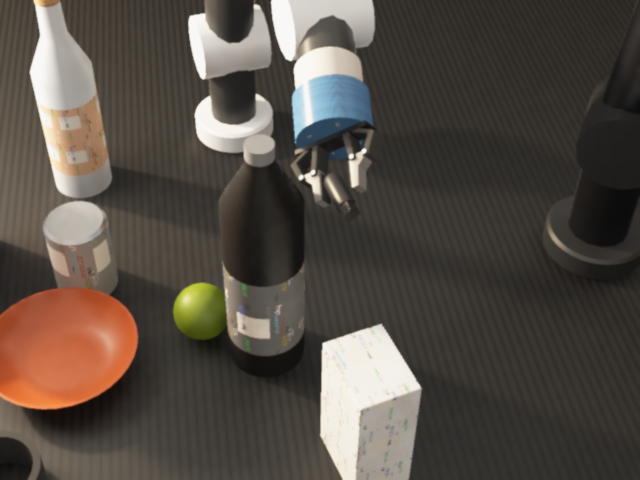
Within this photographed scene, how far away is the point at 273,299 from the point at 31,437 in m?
0.31

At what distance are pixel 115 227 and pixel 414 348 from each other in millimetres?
432

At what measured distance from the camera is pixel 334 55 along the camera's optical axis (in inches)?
41.13

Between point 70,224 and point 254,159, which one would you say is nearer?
point 254,159

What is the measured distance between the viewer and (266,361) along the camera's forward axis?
1129mm

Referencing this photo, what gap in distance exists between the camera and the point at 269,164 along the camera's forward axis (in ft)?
3.16

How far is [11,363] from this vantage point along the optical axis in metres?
1.15

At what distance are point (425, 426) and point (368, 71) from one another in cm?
66.9

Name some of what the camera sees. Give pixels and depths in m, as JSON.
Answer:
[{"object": "box", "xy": [368, 406], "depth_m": 0.928}, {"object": "bowl", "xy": [64, 347], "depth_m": 1.172}]

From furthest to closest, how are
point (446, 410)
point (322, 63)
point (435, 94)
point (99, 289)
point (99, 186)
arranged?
point (435, 94) → point (99, 186) → point (99, 289) → point (446, 410) → point (322, 63)

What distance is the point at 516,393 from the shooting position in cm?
113.8

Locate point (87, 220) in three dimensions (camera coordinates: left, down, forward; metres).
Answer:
(0.273, -0.023, 1.171)

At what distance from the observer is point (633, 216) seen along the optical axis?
1.25m

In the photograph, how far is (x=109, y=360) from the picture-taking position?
1.16 metres

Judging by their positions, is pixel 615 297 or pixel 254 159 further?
pixel 615 297

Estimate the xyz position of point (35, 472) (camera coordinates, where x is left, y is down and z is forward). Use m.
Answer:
(0.286, 0.234, 1.002)

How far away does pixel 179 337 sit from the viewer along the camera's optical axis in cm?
119.0

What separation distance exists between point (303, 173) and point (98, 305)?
12.86 inches
